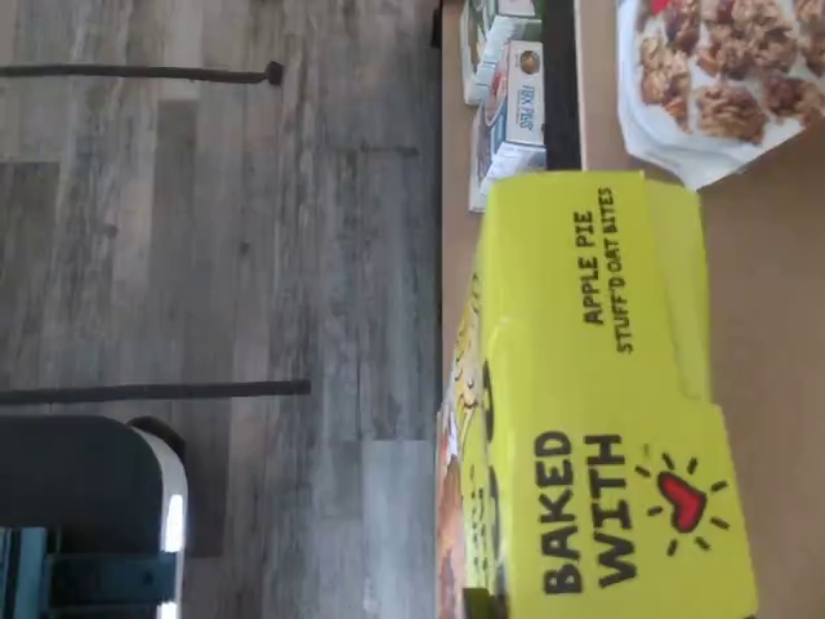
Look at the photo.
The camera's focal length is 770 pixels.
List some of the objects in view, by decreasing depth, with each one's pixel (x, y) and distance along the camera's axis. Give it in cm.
1. small white box: [486, 26]; 92.3 cm
2. small white box: [508, 128]; 84.9 cm
3. granola bag: [707, 88]; 29.5 cm

